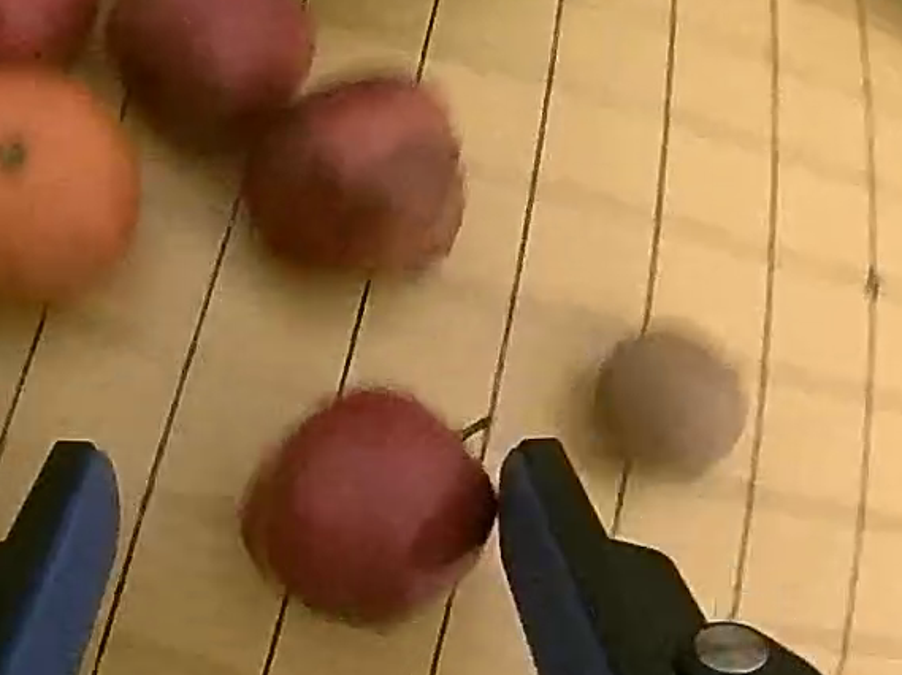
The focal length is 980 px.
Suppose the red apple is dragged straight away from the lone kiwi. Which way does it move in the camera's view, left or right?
left
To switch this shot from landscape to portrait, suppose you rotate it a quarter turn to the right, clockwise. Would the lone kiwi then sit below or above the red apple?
below
